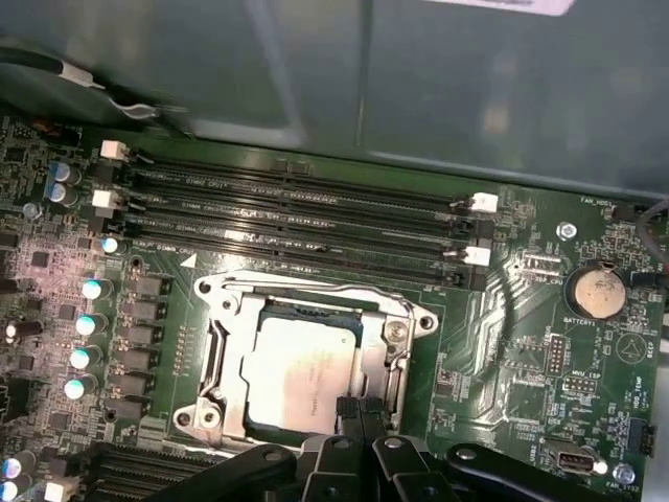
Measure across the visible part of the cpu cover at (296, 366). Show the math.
Actual span ≈ 8.3 cm
Endpoints: (204, 354), (406, 381)
Span in pixels = √((406 − 204)² + (381 − 354)²) = 204 px
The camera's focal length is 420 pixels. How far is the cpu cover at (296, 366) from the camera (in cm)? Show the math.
Distance = focal length × actual span ÷ span in pixels = 420 × 8.3 ÷ 204 = 17.1 cm
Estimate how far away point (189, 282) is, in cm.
17.6
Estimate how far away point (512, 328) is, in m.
0.171
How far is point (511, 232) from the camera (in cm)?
17.3
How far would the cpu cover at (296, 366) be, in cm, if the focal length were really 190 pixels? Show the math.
Distance = focal length × actual span ÷ span in pixels = 190 × 8.3 ÷ 204 = 7.7 cm
